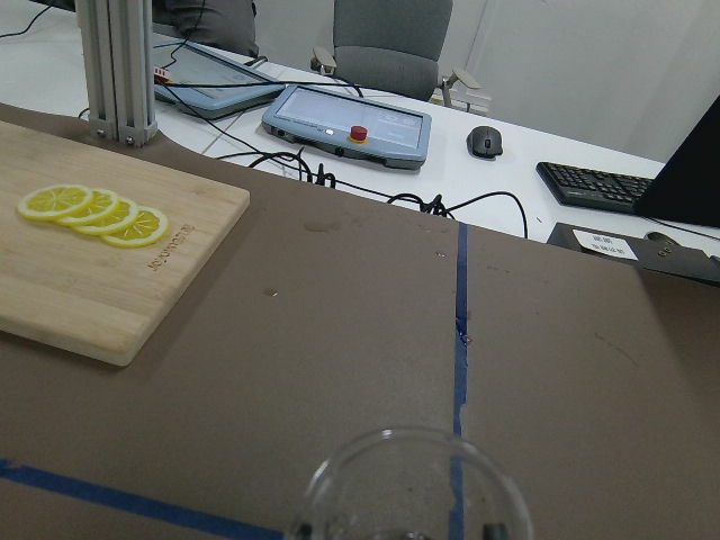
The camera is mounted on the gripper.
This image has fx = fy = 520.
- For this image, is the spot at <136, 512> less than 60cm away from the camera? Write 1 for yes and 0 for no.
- 1
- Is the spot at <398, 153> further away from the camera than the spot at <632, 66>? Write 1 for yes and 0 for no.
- 0
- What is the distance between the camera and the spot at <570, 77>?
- 229.6cm.
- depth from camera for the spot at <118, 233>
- 43.3cm.
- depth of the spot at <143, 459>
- 31.0cm.
